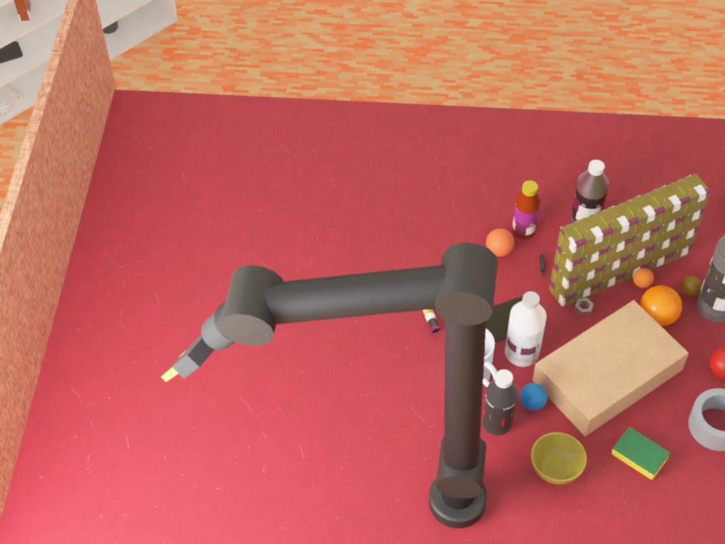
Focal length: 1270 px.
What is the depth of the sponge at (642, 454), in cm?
225.5
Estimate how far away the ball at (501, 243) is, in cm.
254.0
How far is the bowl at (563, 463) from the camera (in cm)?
225.8
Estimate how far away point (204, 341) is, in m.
1.884
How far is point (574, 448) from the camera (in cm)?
231.2
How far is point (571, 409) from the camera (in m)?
2.348
